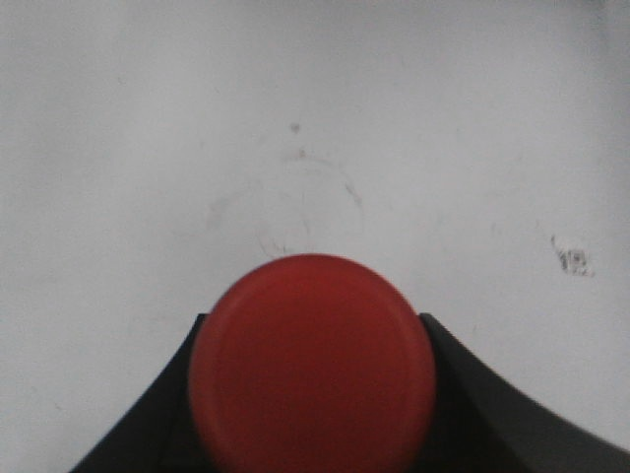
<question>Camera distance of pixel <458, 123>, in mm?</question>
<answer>The camera is 274 mm from pixel <458, 123>.</answer>
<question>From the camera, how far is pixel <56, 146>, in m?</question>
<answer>About 0.256 m from the camera.</answer>
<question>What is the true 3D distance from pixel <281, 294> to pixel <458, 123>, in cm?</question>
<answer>roughly 21.8 cm</answer>
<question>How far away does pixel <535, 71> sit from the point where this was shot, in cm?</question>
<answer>I'd say 29.6 cm.</answer>
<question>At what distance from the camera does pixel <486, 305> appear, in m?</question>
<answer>0.231 m.</answer>
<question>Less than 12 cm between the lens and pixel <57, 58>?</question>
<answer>no</answer>
